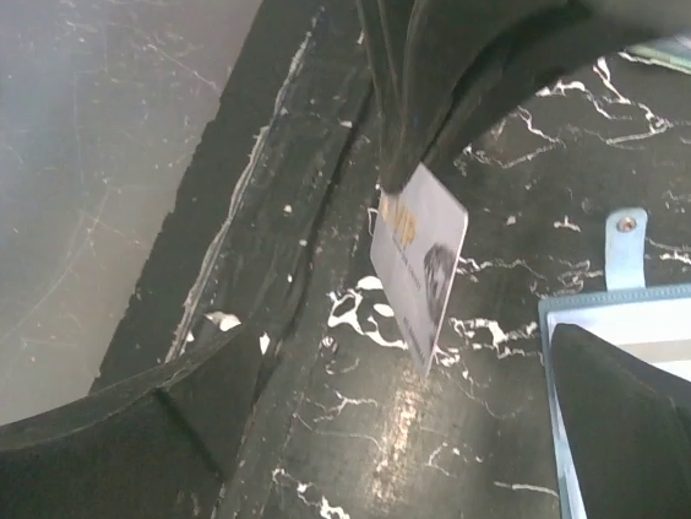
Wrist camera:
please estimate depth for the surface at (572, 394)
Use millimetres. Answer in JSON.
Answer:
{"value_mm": 116}
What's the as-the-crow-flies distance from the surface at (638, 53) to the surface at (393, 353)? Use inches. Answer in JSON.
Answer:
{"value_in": 10.1}
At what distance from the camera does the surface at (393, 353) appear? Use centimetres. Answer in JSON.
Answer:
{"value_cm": 33.2}
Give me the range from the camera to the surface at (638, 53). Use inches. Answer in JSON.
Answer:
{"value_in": 13.2}
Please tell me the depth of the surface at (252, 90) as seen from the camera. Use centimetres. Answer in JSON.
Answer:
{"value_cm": 43.6}
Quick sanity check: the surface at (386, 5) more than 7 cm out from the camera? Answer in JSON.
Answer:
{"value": true}
